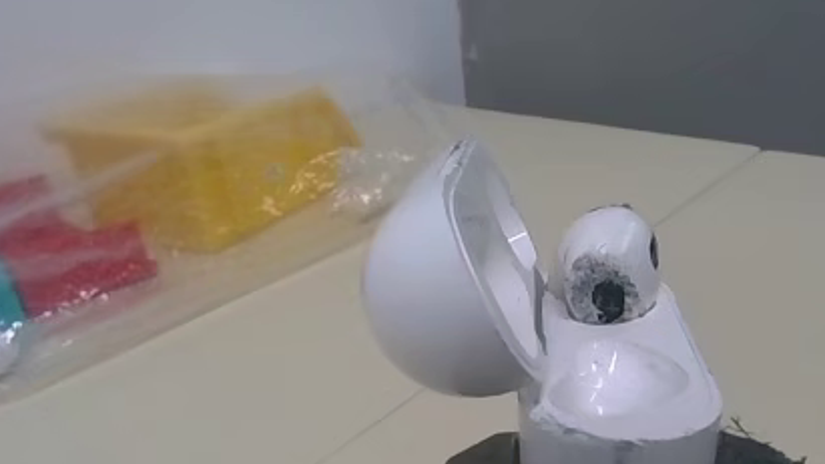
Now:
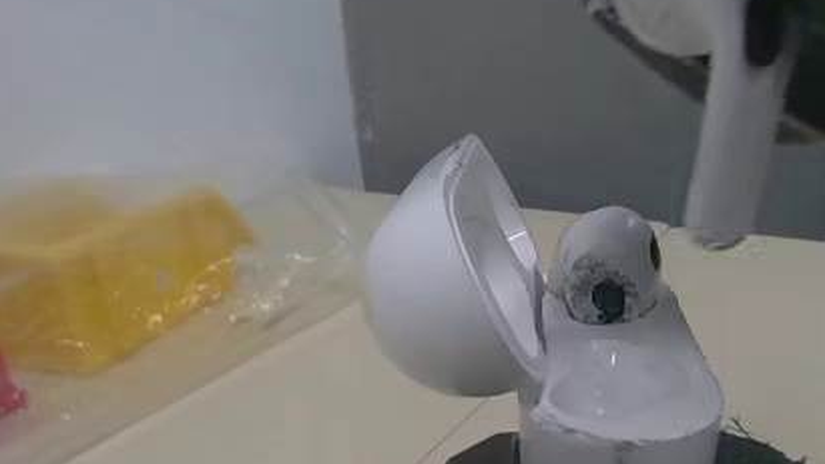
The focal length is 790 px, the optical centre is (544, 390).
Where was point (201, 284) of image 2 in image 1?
[309, 172]
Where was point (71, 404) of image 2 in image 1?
[194, 272]
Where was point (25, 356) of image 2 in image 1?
[158, 225]
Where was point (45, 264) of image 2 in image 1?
[176, 144]
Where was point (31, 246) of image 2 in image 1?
[165, 129]
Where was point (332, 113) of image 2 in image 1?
[437, 27]
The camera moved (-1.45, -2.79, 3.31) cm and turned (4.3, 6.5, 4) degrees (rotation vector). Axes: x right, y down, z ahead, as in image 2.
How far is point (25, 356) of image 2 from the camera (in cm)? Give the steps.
Match in image 1: (158, 225)
Lens distortion: small
With the camera's turn undone = (158, 225) rotated by (-4.3, -6.5, -4) degrees = (36, 309)
Disparity in y = 309 − 356 = -47 px
Pixels from centre = 309 − 390 = -81 px
Depth = (focal length × move down − pixels from centre × move ahead) / disparity = (790 × (-2.79) − (-81) × 3.31) / (-47) = (-2204.1 − (-268.11)) / (-47) = -1935.99 / (-47) = 41.2 cm
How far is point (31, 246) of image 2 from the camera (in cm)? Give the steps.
Match in image 1: (165, 129)
Lens distortion: too large to triangulate
Depth by eye ≈ 42.7 cm
